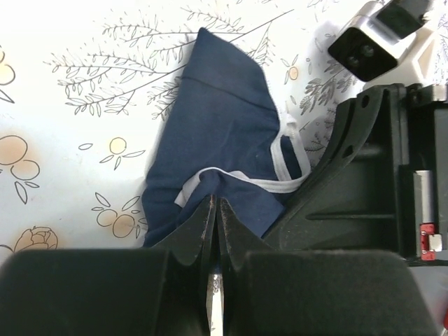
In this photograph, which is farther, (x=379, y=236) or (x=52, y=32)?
(x=379, y=236)

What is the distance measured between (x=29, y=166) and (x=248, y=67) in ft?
0.41

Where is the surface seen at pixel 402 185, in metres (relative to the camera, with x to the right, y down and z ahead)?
(0.104, 0.008, 0.154)

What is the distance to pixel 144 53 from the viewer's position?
0.13 meters

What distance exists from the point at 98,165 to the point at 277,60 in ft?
0.43

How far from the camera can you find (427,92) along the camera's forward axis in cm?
14.3

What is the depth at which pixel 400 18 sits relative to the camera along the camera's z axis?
0.16 m

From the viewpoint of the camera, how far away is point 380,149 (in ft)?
0.53

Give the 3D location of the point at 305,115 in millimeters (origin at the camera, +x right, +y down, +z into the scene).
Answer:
(66, -42, 210)

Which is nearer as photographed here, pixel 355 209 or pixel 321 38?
pixel 355 209

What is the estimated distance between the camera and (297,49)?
19.3cm

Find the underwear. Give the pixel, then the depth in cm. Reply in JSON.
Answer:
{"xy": [217, 119], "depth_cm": 16.0}

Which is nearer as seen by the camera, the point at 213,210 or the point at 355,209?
the point at 213,210

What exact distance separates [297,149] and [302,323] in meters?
0.18

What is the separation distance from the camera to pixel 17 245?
117mm

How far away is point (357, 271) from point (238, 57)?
0.495 ft

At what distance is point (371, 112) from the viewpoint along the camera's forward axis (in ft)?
0.51

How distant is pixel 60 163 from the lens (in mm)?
120
